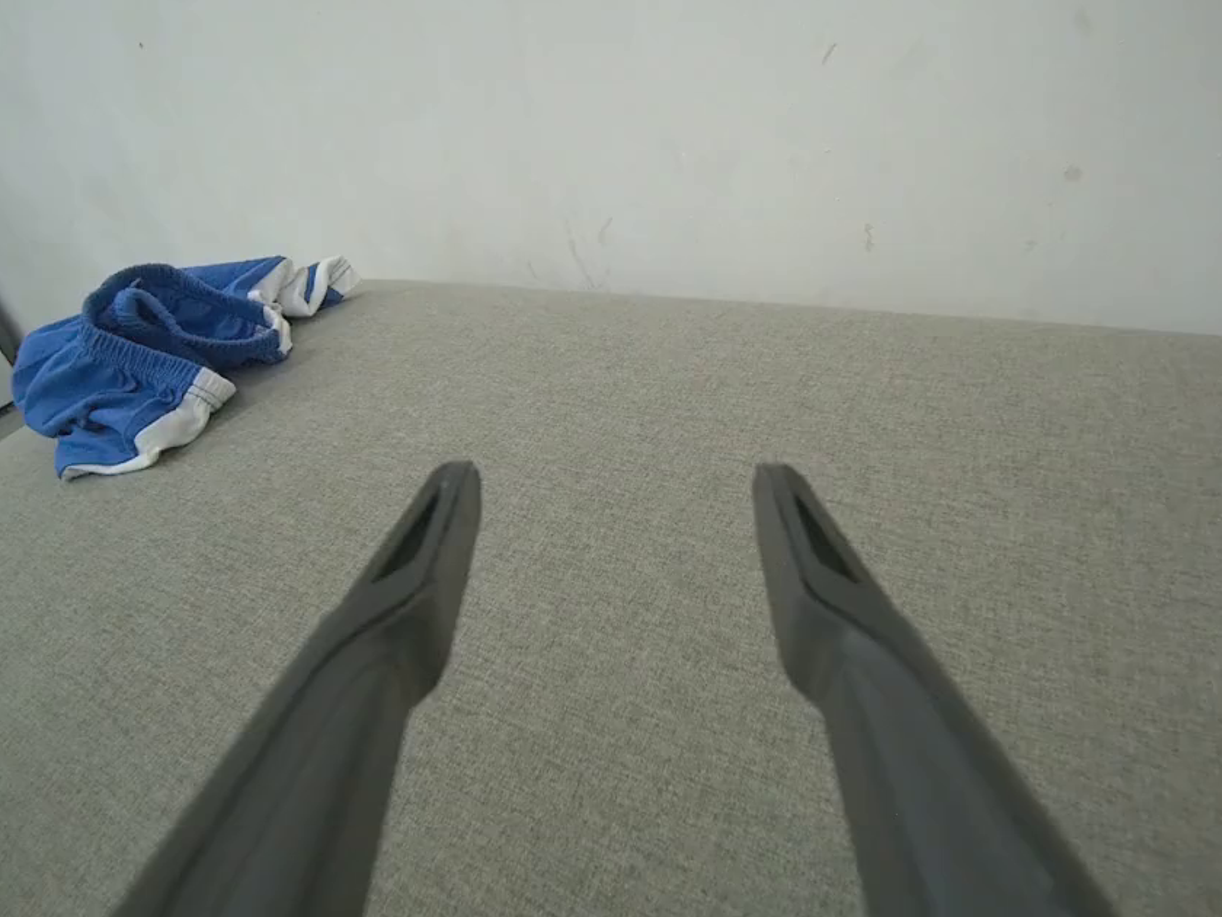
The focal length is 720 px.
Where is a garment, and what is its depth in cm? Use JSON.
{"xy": [122, 389], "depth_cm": 39.5}
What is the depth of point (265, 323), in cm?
46.1
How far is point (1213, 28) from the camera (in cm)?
36.9
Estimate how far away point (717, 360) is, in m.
0.378
